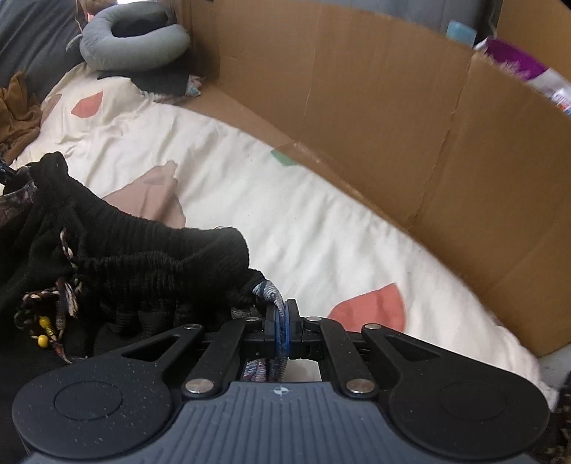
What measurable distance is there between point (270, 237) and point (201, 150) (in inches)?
6.32

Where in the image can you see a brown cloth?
(13,114)

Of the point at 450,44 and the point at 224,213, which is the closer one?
the point at 450,44

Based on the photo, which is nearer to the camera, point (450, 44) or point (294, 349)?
point (294, 349)

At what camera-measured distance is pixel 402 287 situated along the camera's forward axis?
0.23m

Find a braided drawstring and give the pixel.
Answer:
(64, 287)

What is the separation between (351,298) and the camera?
22.0 centimetres

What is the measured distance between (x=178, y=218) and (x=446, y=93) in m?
0.28

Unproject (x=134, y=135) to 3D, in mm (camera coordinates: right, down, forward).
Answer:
(-232, -151, 358)

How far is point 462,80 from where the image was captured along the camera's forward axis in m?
0.16

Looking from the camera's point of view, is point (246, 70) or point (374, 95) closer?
point (374, 95)

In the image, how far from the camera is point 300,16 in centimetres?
27.6

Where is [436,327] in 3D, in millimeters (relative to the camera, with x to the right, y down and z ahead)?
(128, 80, 197)

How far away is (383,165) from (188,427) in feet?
0.96

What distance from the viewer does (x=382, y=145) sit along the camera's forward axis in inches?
10.66

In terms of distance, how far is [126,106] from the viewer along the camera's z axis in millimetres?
400

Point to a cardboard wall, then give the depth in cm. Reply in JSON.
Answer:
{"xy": [359, 114], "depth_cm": 28.0}

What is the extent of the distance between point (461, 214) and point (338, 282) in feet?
0.43

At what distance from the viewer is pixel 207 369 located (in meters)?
0.06

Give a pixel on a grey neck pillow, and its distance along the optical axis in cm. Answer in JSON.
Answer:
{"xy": [134, 44], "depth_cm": 39.5}

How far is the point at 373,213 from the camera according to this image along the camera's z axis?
0.29 metres
